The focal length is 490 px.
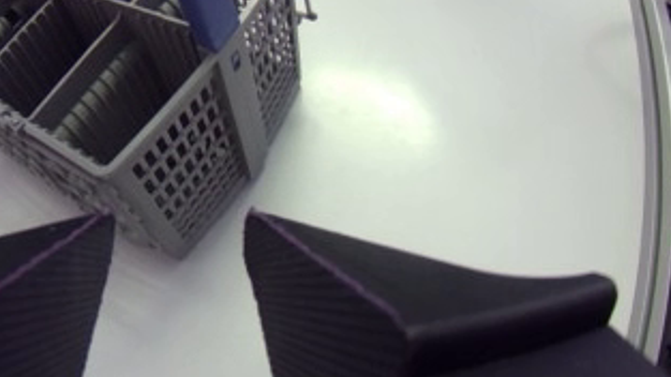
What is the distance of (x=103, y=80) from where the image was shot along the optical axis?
0.683 ft

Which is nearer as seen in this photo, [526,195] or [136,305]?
[136,305]

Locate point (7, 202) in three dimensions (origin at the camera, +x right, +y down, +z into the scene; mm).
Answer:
(-218, 17, 275)

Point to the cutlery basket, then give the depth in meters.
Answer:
[157, 157], 0.184 meters

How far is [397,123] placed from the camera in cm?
30.7

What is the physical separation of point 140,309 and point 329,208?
12.1cm

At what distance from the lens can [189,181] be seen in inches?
8.63

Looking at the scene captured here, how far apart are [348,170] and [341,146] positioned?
0.053 ft

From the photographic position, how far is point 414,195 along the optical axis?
0.940ft

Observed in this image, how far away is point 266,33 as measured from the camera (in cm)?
22.8

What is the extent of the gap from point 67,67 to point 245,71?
0.120m

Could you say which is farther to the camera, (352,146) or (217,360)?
(352,146)

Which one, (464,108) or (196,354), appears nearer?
(196,354)

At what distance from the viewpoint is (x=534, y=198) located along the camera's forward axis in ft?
0.939

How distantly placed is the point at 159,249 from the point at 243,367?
0.079m

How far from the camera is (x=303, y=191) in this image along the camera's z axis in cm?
28.6

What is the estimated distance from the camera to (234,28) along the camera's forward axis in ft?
0.603

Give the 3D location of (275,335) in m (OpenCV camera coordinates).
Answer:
(-0.011, 0.030, 0.095)
